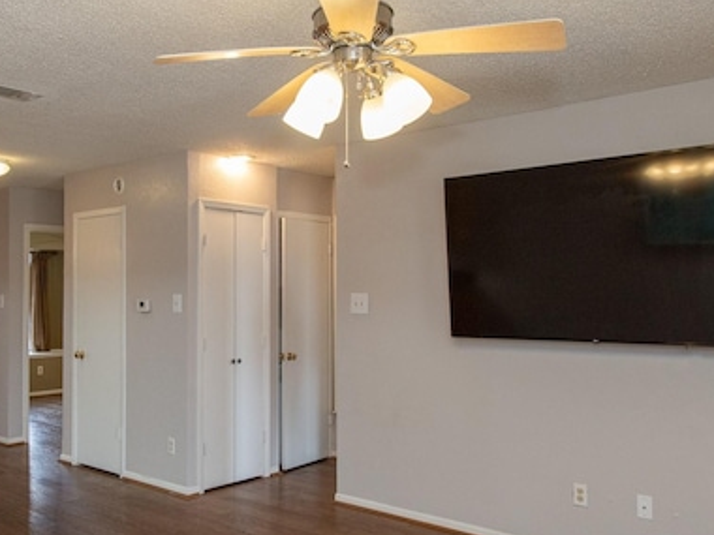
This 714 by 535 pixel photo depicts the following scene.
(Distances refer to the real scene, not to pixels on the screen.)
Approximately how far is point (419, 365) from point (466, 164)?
48.1 inches

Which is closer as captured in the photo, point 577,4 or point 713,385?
point 577,4

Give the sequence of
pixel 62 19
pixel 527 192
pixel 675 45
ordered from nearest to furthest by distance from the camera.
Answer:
1. pixel 62 19
2. pixel 675 45
3. pixel 527 192

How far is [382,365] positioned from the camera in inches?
181

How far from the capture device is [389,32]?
2.20 m

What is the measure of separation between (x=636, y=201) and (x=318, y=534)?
2.47 metres

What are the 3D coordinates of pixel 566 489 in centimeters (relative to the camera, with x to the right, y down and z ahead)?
(108, 116, 391)

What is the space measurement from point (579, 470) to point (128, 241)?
3.40 meters

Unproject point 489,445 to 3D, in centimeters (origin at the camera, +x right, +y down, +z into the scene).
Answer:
(73, 101, 415)

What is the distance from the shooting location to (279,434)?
558 cm

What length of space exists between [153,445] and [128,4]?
3.47 m

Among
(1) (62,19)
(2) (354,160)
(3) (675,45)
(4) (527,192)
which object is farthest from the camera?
(2) (354,160)

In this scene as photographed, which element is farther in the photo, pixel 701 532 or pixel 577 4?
pixel 701 532

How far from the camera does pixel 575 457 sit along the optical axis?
388cm

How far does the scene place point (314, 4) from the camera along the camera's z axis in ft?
8.19

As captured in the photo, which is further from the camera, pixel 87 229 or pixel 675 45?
pixel 87 229

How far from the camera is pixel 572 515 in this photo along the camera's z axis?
12.8 ft

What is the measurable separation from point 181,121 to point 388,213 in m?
1.40

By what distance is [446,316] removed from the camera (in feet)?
14.3

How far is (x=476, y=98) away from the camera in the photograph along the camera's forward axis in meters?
3.81

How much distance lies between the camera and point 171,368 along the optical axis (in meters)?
4.93

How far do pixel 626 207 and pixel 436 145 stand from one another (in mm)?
1201

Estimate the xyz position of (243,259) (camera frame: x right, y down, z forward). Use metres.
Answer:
(-0.85, -0.06, 5.32)
